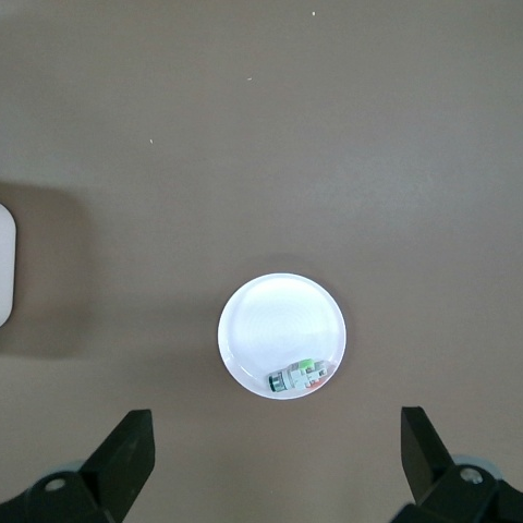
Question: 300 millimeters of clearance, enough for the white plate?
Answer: Yes.

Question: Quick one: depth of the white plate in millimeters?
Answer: 620

